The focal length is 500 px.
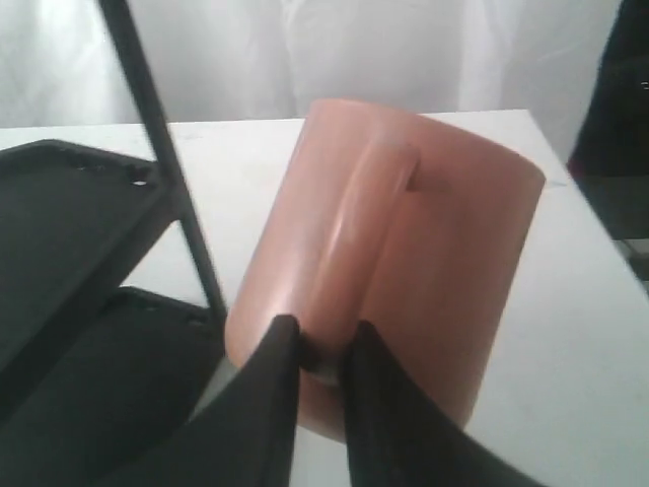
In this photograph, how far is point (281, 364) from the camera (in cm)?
9.1

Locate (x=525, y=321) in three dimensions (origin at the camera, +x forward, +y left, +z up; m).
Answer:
(0.446, -0.179, -0.087)

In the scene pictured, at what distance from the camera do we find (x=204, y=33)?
73.3 centimetres

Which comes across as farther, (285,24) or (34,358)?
(285,24)

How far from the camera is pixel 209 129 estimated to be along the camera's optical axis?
0.714 meters

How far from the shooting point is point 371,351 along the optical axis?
98 millimetres

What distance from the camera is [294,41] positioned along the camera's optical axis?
741 mm

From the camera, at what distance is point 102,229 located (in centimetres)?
29.1

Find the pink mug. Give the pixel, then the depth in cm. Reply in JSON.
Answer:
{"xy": [436, 264], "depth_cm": 11.8}

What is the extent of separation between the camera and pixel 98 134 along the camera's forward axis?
715 mm

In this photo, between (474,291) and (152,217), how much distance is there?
0.227 metres

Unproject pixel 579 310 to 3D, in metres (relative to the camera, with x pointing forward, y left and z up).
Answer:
(0.451, -0.229, -0.079)

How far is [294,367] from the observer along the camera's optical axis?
0.097m

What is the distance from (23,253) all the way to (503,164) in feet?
0.873

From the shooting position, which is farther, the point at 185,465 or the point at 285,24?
the point at 285,24

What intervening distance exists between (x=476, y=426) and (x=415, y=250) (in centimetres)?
31.3

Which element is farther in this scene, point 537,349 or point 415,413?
point 537,349

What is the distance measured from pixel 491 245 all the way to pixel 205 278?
10.98 inches
